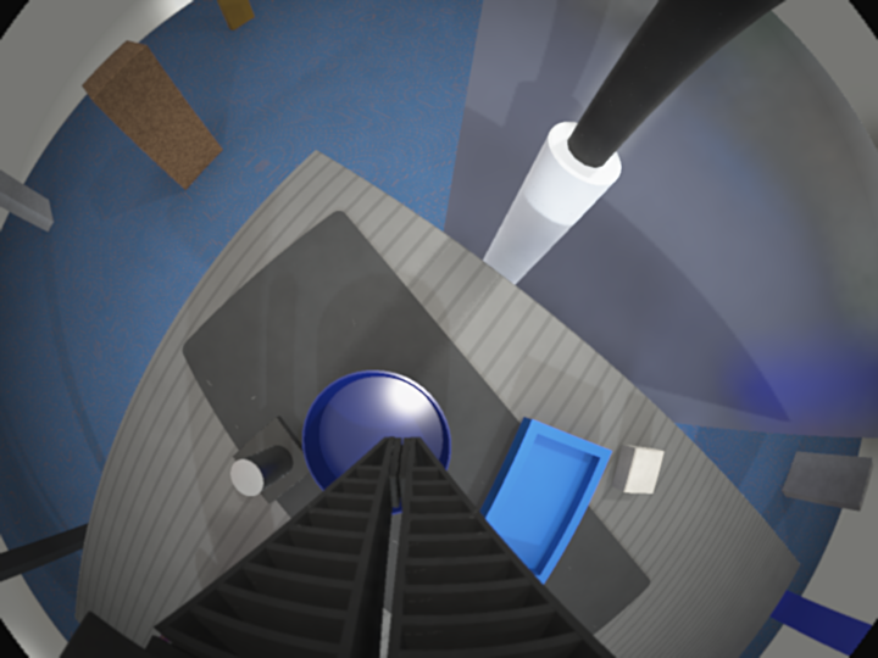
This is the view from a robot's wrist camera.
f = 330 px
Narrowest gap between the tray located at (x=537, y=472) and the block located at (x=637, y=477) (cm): 2.8
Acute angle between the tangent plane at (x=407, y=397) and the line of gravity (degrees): 90
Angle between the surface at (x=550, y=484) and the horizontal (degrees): 0
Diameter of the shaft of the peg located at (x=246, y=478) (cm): 2.7
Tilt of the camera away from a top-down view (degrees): 9
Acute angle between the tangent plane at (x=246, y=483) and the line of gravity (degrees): 90
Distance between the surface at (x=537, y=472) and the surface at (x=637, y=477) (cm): 10.1
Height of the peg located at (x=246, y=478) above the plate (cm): 5.9
